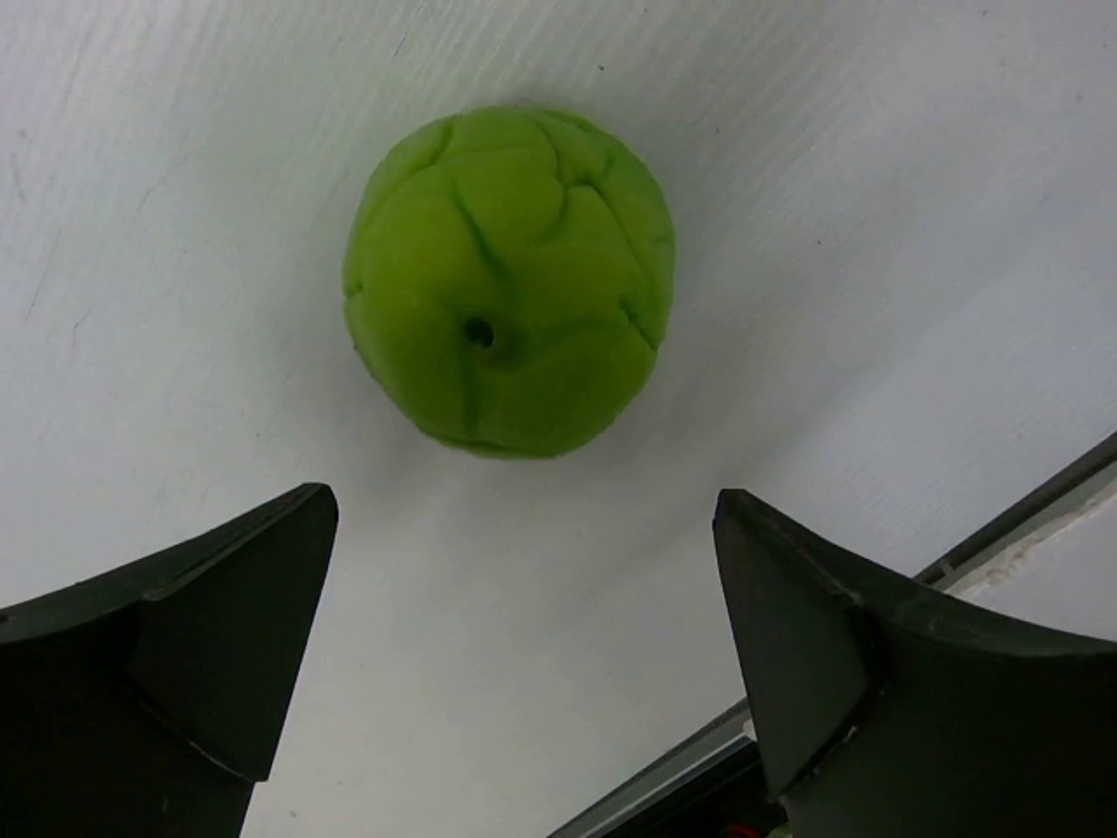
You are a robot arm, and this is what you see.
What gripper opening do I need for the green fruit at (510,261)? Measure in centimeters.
about 6.0 centimeters
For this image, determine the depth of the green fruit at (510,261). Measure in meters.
about 0.110 meters
